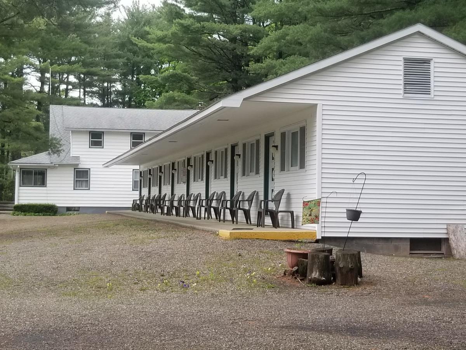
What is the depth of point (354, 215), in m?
10.77
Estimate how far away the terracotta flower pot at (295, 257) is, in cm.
889.1
